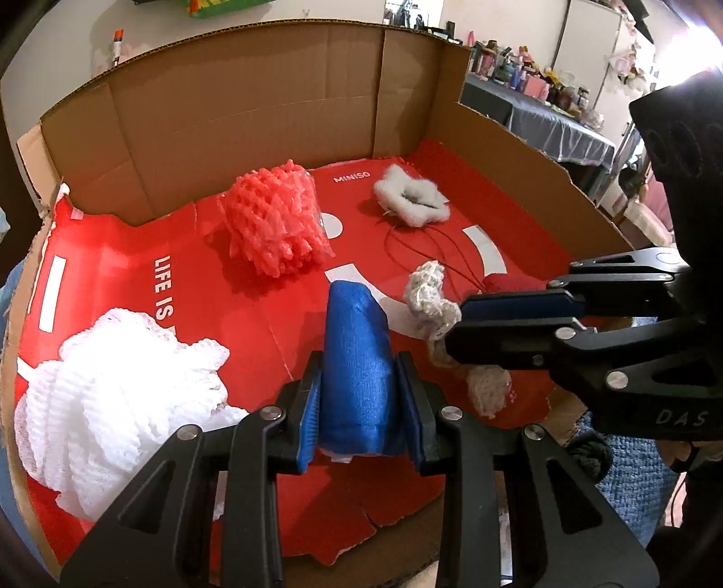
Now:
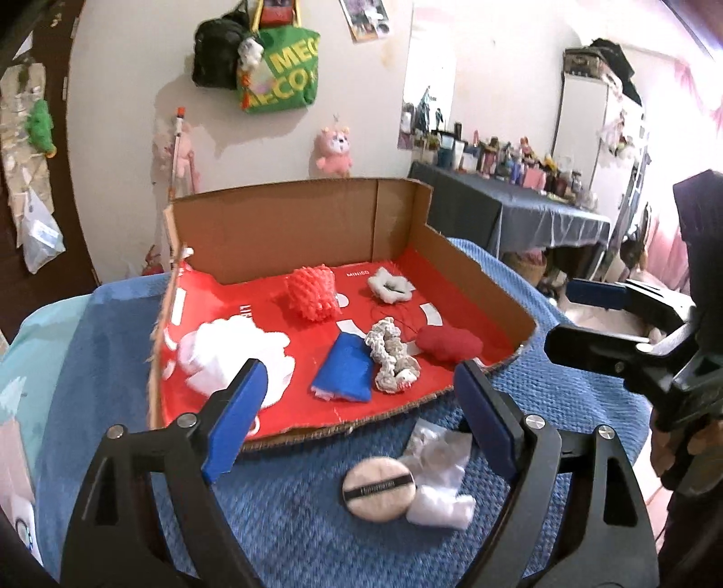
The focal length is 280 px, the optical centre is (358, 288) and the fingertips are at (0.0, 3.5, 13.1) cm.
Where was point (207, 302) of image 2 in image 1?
[100, 268]
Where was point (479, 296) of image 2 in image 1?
[552, 215]
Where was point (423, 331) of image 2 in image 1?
[493, 284]
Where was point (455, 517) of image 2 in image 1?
out of view
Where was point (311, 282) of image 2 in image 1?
[266, 199]
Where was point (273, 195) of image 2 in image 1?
[205, 57]
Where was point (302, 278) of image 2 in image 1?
[248, 192]
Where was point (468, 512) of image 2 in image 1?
out of view
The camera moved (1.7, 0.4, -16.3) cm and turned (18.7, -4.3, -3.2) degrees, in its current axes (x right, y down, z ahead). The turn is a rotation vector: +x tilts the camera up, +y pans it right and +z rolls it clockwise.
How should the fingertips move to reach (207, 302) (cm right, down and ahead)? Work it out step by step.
Match in image 1: (100, 268)
Lens distortion: too large to triangulate
Estimated depth ≈ 30.5 cm
Right of the camera ≈ -18.5 cm
Down from the camera ≈ 1.7 cm
Offset = (right, down, depth) - fingertips = (-18.5, 1.7, 30.5) - (0.0, 3.5, 13.1) = (-18.5, -1.8, 17.4) cm
Is that point where the fingertips would close? no
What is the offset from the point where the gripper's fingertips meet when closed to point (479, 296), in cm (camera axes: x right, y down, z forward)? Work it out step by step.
Match in image 1: (552, 215)
Lens distortion: too large to triangulate
Estimated depth ≈ 32.2 cm
Right of the camera ≈ 14.8 cm
Down from the camera ≈ 1.0 cm
Offset = (right, down, depth) - fingertips = (14.8, 1.0, 32.2) - (0.0, 3.5, 13.1) = (14.8, -2.5, 19.1) cm
Is that point where the fingertips would close? no
